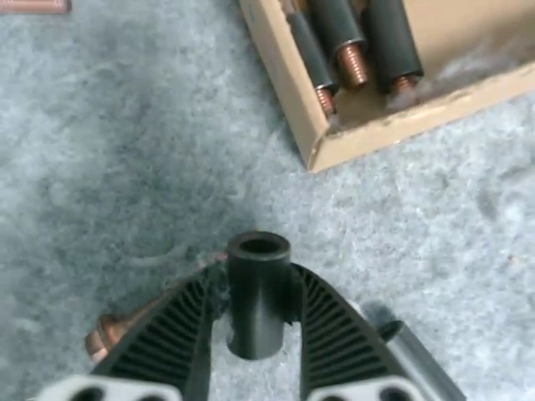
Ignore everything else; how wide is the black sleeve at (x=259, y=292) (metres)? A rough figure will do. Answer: 0.02 m
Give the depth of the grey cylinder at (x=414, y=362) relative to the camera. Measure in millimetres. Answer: 134 mm
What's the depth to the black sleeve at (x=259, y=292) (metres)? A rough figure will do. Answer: 0.11 m
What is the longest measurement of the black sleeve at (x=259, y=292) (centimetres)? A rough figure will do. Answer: 4 cm
